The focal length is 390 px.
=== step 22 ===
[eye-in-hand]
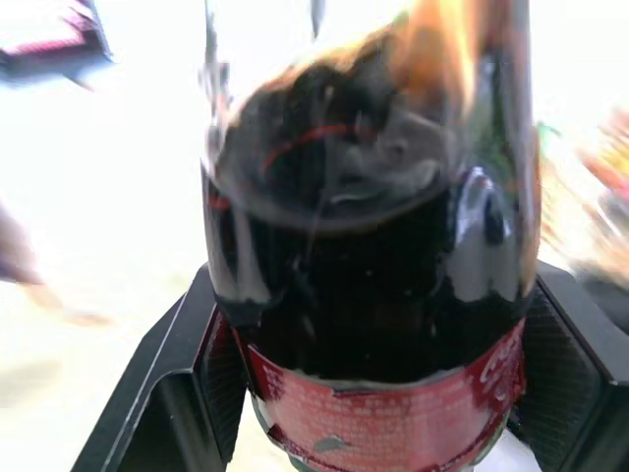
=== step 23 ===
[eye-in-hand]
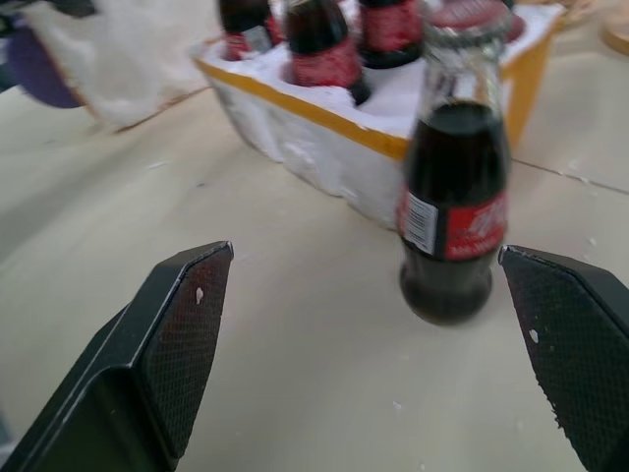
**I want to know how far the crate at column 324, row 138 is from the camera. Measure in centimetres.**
25.8

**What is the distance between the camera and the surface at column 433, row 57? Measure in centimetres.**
15.0

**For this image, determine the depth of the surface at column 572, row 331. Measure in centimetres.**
7.1

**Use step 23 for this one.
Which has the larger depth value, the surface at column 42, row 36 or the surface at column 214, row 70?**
surface at column 42, row 36

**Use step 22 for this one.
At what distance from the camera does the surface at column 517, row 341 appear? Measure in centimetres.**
6.3

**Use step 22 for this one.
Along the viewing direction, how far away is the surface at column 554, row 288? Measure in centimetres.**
6.7

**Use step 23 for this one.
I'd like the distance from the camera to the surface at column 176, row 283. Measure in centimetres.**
7.0

